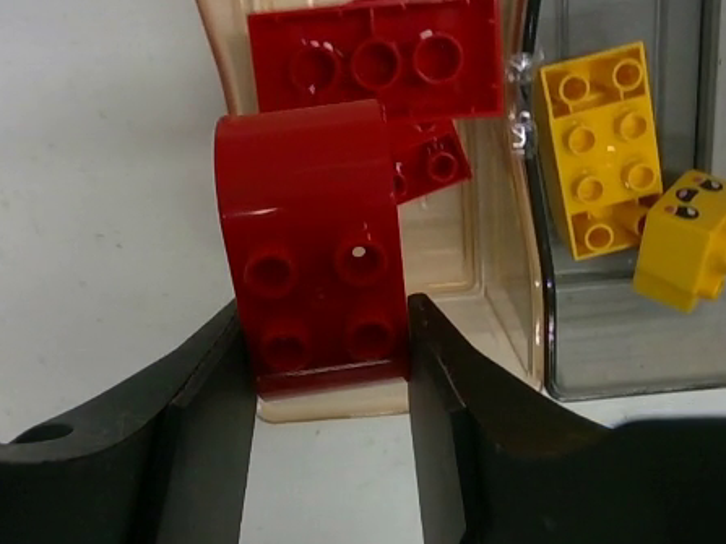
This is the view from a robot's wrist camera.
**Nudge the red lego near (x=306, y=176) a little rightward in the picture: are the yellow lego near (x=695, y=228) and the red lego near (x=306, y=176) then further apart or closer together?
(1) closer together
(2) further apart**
1

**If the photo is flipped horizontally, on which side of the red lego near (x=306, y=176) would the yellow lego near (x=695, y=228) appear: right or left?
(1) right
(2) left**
2

